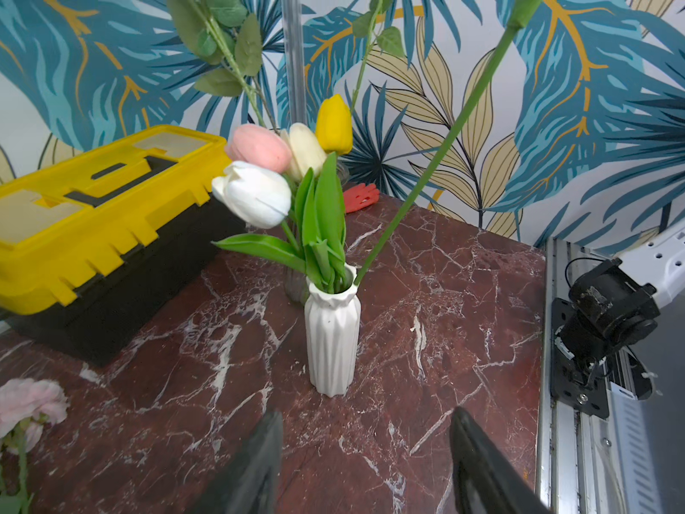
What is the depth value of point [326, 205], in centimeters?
23 centimeters
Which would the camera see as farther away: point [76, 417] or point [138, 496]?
point [76, 417]
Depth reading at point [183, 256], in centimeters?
49 centimeters
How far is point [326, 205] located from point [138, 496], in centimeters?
34 centimeters
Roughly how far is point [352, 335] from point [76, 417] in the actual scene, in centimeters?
35 centimeters
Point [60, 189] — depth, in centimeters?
39 centimeters
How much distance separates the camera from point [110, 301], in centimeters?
39 centimeters
